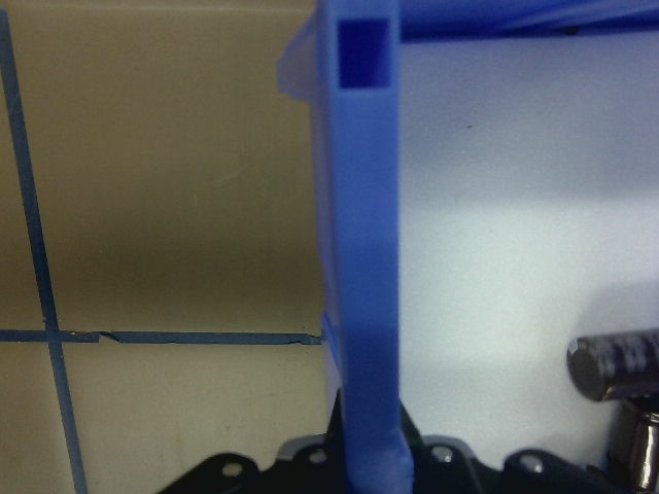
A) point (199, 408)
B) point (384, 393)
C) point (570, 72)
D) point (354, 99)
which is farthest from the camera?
point (199, 408)

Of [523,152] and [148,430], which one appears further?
[148,430]

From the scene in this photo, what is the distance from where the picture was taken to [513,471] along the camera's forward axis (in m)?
0.108

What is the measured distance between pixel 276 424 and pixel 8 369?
213 mm

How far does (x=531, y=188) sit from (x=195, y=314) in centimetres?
24.8

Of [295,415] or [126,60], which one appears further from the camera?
[295,415]

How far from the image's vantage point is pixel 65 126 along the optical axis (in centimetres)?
31.5

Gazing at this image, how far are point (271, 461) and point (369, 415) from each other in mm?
328

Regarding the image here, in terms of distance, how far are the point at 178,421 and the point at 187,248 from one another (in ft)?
0.490

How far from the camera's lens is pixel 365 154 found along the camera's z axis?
0.293ft

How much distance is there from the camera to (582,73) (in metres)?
0.241

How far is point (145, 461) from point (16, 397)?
0.114 meters

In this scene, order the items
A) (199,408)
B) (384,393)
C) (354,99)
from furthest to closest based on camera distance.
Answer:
1. (199,408)
2. (384,393)
3. (354,99)

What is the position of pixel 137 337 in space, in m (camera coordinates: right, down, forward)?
(-0.150, 0.069, 0.363)

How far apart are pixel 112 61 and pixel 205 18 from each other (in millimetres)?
66

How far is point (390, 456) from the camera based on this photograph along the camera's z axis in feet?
0.371

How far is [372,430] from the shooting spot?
11.2cm

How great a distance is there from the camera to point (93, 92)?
12.18 inches

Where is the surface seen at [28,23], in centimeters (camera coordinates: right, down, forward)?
(-19.1, -14.0, 29.6)

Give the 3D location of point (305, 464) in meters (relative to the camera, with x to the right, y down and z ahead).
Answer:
(-0.007, 0.050, 0.109)

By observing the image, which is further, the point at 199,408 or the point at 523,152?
the point at 199,408

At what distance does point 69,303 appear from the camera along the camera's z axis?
0.354 meters

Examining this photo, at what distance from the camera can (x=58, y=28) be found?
0.297 meters
